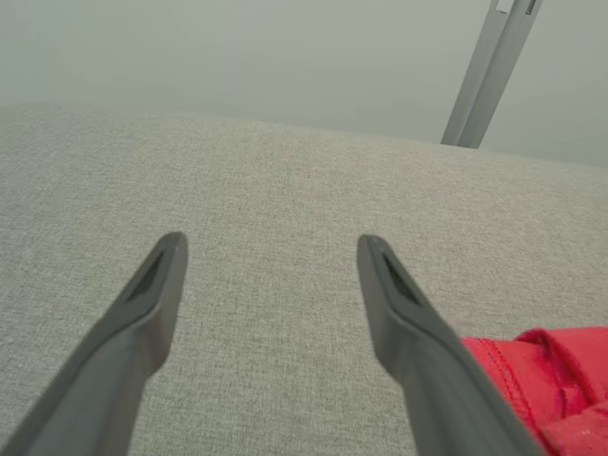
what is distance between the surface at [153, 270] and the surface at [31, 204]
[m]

0.241 m.

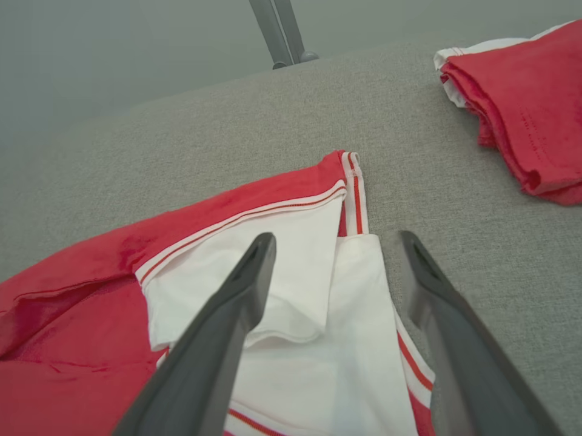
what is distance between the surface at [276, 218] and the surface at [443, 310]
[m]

0.146 m.

